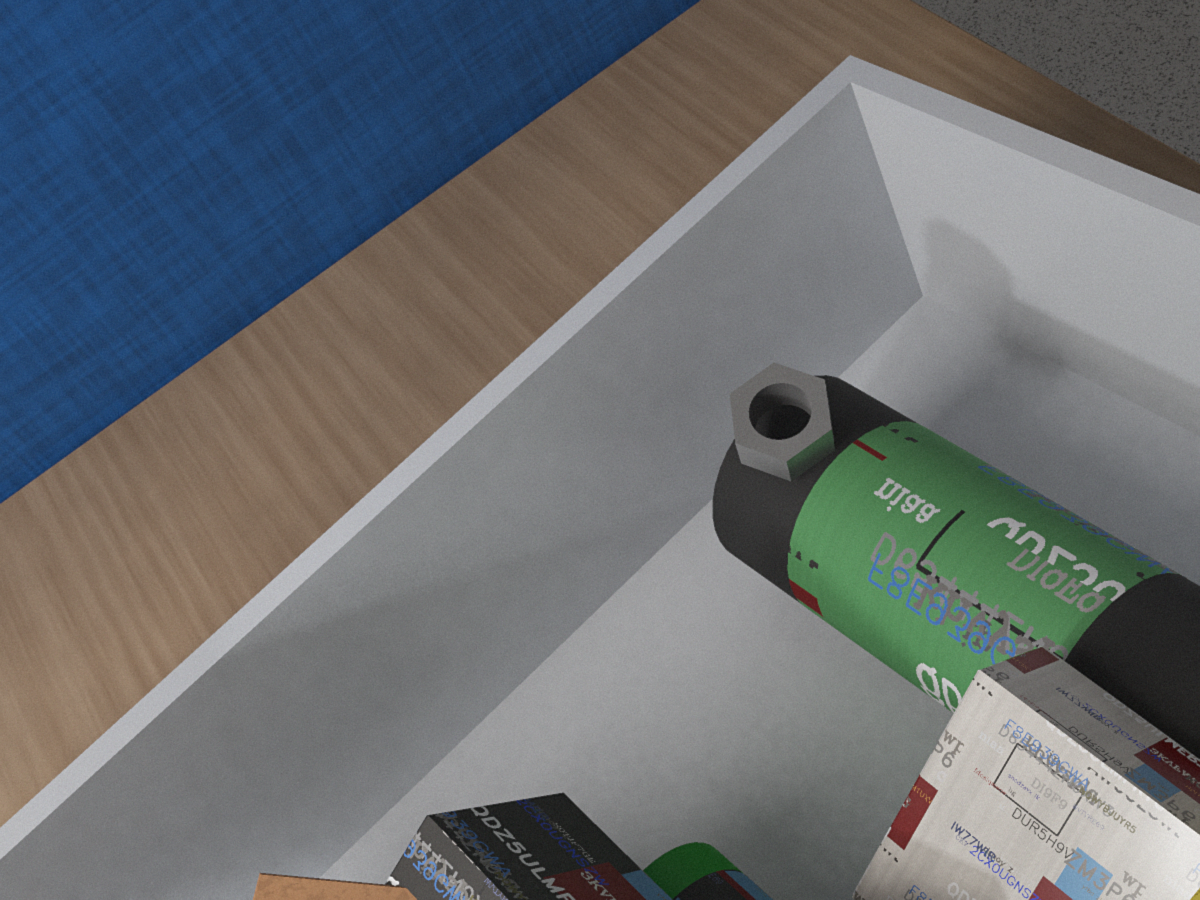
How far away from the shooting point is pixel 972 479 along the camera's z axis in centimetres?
57.4

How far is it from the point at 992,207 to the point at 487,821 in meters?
0.291

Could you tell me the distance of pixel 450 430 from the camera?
610mm

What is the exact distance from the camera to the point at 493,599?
2.136ft

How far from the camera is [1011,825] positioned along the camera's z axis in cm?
47.6

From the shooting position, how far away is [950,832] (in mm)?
489

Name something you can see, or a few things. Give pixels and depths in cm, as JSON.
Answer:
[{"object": "nut", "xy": [772, 395], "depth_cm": 59.9}]

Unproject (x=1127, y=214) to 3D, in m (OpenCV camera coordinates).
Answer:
(0.170, -0.076, 0.570)

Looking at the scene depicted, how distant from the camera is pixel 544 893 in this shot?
0.484m

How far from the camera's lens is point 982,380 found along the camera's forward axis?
2.267ft

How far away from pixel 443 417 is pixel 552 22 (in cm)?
22.9

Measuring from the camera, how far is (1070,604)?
526 millimetres

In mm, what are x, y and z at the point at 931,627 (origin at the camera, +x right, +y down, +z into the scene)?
(104, 56, 554)

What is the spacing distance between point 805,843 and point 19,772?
35.5 centimetres

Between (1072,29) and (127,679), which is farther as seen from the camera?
(1072,29)

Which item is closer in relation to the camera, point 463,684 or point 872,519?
point 872,519

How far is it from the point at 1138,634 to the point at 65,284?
540 millimetres

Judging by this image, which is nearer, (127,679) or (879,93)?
(879,93)
